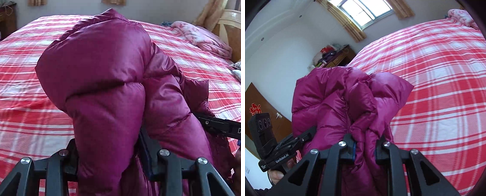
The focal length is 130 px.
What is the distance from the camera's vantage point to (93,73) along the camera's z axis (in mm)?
82

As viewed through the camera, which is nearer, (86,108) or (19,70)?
(86,108)

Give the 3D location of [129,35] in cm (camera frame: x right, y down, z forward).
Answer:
(0.8, -4.9, 9.7)

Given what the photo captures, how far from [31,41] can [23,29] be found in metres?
0.328

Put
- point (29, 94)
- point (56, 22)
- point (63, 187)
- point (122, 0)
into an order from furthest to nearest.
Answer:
point (122, 0) > point (56, 22) > point (29, 94) > point (63, 187)

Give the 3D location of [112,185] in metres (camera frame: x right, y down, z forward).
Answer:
(-0.004, 0.058, 0.074)

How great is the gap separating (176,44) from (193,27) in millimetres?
450

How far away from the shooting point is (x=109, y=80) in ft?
0.270

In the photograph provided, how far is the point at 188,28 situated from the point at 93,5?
151.1 cm

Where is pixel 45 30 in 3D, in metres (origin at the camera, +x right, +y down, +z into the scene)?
(-0.463, -0.422, 0.654)

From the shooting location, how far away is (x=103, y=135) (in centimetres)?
7.8

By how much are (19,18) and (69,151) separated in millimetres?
2638

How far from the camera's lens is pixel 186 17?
5.507 feet

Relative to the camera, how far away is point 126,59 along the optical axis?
8.9 cm

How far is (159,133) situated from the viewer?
4.57 inches

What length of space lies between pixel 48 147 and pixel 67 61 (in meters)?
0.182

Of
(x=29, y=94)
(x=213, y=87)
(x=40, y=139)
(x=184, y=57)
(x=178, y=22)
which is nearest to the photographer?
(x=40, y=139)

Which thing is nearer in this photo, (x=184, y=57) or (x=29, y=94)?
(x=29, y=94)

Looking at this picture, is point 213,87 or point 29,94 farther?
point 213,87

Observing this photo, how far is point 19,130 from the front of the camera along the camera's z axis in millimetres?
201

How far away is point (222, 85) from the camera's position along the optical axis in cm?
50.6

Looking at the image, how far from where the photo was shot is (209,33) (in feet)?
3.299

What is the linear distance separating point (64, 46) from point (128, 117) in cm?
6.9
